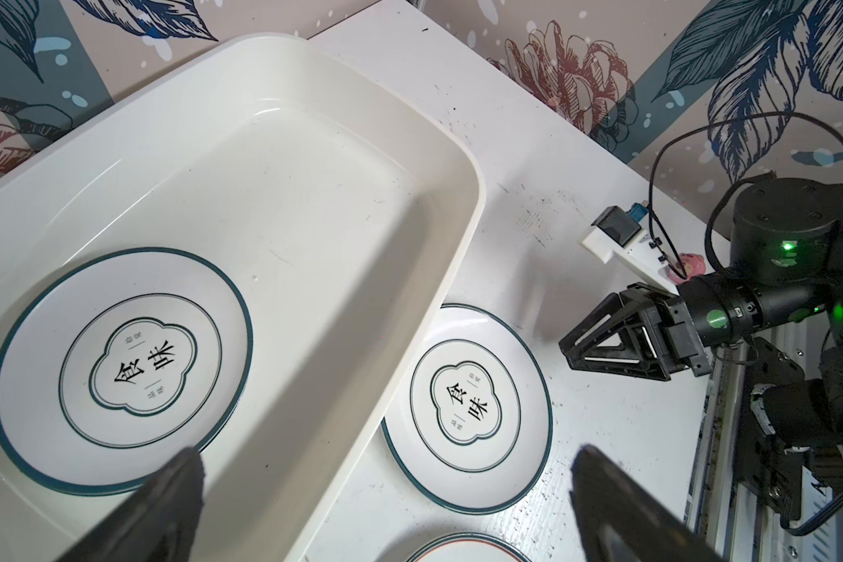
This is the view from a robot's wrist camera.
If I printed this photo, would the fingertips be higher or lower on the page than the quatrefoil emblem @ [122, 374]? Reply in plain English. In the photo, the fingertips appear lower than the quatrefoil emblem @ [122, 374].
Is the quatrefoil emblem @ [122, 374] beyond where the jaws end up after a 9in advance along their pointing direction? No.
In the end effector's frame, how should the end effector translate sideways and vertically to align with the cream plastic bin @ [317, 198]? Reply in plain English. In the gripper's own frame, pointing the fingers straight at the cream plastic bin @ [317, 198] calls for a shift of 3.0in left and 2.5in down.
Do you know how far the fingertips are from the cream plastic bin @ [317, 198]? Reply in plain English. The distance separating the cream plastic bin @ [317, 198] from the fingertips is 14.9in.
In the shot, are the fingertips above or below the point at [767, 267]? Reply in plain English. The fingertips appear below the point at [767, 267] in the shot.
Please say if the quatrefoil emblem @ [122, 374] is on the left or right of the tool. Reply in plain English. The side of the gripper that the quatrefoil emblem @ [122, 374] is on is the left.
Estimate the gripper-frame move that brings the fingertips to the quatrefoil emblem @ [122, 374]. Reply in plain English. Using the gripper's own axes, the move from the fingertips to the quatrefoil emblem @ [122, 374] is 8.3in left, 5.3in down and 6.8in forward.
